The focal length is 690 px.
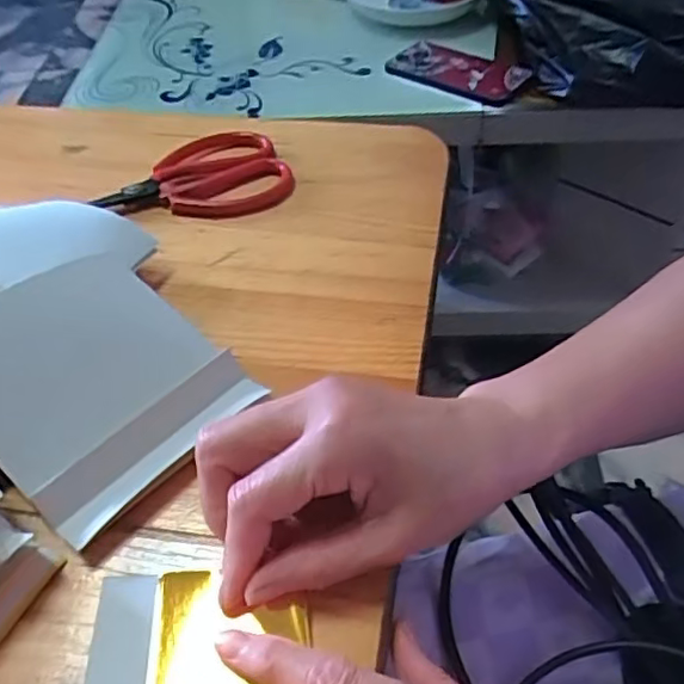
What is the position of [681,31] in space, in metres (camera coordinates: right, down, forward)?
(0.383, -0.348, 0.793)

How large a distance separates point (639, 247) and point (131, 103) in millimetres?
753

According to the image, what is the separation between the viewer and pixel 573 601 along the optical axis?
357 mm

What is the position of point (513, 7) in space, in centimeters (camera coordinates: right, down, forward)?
(20.7, -40.0, 85.2)

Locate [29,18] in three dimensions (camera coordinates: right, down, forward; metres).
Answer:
(-0.927, -0.956, 2.150)

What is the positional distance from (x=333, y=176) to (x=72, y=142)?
20.9 cm

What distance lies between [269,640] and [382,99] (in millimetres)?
703

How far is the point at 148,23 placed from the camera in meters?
1.026

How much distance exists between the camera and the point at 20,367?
331 mm

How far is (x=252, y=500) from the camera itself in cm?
25.4

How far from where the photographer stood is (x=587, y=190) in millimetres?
1039

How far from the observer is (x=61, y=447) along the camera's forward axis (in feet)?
1.057

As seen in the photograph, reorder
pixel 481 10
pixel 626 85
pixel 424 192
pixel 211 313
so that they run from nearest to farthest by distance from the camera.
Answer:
pixel 211 313 < pixel 424 192 < pixel 626 85 < pixel 481 10

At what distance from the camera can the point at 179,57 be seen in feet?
3.026

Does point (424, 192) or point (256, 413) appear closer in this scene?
point (256, 413)

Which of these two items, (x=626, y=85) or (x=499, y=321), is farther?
(x=499, y=321)

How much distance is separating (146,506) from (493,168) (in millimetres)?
912

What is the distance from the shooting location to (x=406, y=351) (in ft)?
1.222

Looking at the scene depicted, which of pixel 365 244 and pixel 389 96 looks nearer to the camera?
pixel 365 244

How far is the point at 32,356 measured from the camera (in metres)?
0.335

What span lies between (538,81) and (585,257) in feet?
1.115

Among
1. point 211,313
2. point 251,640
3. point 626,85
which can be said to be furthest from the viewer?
point 626,85

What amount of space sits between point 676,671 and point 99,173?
480 mm
